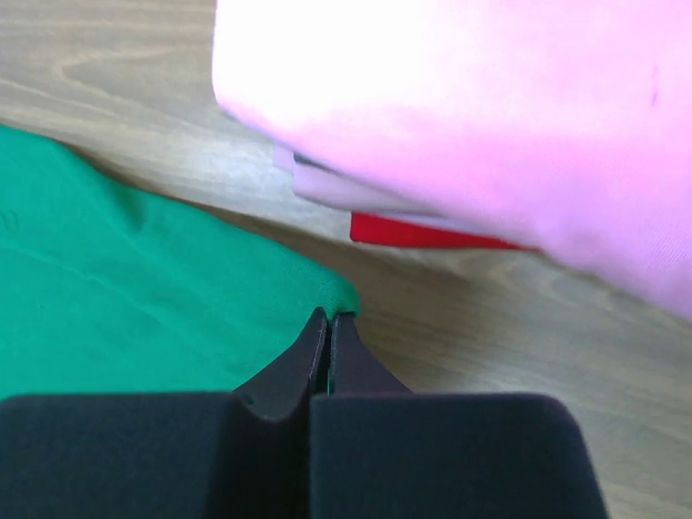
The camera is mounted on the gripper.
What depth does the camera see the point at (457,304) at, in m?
About 0.227 metres.
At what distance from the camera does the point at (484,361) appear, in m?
About 0.224 metres.
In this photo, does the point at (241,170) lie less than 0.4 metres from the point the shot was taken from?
Yes.
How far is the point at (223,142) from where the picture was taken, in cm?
About 26.3 centimetres.
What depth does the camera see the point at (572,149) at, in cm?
About 11.4 centimetres.
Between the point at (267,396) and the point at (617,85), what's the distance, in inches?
About 4.4 inches.
